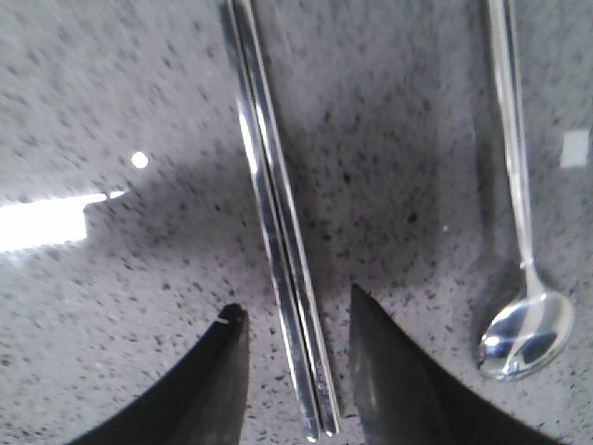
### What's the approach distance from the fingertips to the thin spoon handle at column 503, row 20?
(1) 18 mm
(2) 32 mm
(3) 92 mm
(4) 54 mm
4

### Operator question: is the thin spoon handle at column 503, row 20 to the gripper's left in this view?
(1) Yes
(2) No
2

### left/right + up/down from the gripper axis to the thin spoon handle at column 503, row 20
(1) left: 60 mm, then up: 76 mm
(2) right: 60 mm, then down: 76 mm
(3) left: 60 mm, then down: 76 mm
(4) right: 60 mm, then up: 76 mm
4

